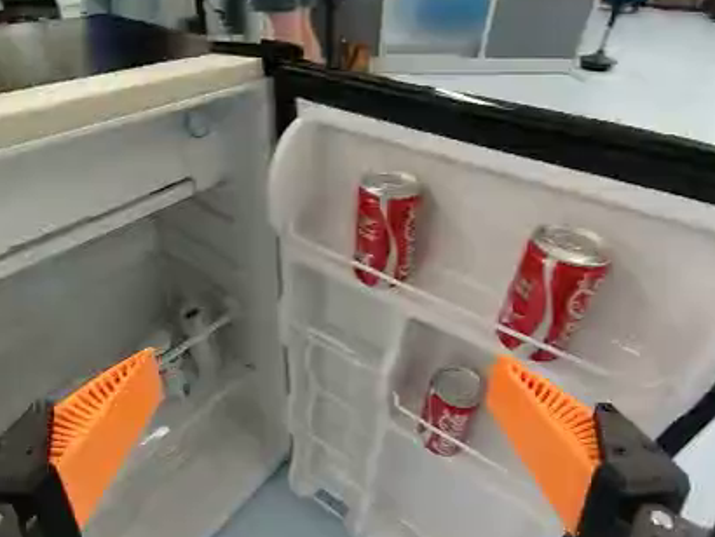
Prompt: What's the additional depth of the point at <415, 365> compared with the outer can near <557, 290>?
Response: Looks like 7.0 inches.

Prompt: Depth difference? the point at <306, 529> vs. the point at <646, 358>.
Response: Around 17.7 inches deeper.

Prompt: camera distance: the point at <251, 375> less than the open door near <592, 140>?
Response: nope

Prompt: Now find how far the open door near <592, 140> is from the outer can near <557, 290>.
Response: Looks like 4.3 inches.

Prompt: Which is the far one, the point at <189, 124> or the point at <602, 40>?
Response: The point at <602, 40> sits farther back.

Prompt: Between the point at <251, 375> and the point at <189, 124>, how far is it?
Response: Just about 19.8 inches.

